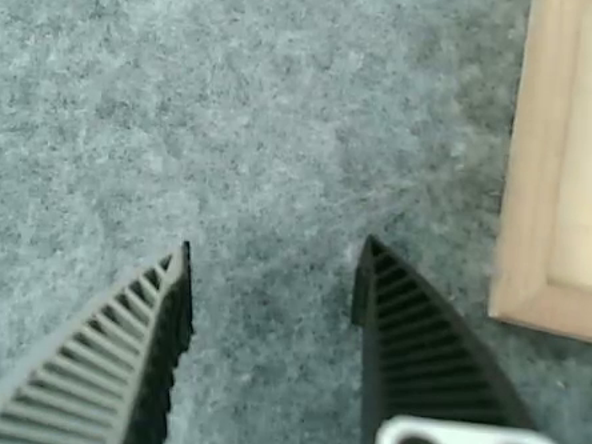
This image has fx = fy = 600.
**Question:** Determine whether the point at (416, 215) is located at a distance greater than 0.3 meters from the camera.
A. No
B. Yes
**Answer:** A

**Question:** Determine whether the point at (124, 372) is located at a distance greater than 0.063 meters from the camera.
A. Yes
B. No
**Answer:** A

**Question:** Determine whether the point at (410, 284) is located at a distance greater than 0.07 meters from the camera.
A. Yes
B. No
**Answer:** A

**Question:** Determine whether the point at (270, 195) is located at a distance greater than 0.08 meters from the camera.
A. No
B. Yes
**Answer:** B

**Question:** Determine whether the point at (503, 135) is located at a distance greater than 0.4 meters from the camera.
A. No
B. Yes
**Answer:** A

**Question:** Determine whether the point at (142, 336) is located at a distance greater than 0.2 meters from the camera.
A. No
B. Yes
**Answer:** A

